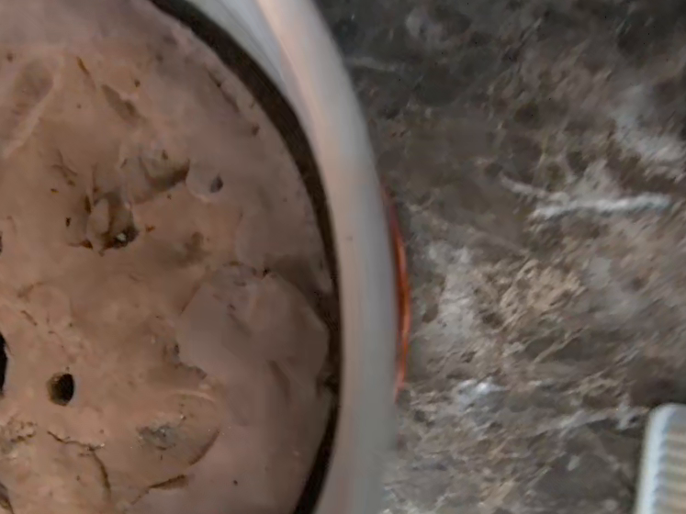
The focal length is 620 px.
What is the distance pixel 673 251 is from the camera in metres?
0.261

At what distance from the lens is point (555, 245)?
263 millimetres

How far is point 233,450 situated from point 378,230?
78 mm

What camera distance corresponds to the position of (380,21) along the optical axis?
0.265 metres

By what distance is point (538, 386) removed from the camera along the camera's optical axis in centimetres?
26.2

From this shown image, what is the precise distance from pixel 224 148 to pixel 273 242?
0.024 m

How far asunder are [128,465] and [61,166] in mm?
72

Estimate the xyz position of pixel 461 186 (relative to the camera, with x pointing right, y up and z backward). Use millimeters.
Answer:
(45, 25, -265)

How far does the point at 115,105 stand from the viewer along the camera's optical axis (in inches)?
5.85

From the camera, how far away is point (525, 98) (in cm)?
26.2

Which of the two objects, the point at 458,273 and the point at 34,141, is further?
the point at 458,273

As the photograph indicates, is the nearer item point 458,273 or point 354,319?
point 354,319

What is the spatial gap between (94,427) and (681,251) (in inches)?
8.83

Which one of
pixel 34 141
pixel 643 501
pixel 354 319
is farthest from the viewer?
pixel 643 501

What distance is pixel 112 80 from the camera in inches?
5.83

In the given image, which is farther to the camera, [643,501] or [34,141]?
[643,501]

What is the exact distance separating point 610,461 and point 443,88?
15.3cm

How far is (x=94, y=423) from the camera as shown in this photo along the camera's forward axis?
14.6cm

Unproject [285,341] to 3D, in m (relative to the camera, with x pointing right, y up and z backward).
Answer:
(-0.014, -0.019, -0.144)

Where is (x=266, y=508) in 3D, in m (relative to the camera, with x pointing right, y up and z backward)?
(-0.019, -0.058, -0.145)

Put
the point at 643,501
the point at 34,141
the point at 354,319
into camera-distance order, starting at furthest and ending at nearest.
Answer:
the point at 643,501
the point at 34,141
the point at 354,319

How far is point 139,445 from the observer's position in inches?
5.77

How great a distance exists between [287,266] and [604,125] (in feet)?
0.545
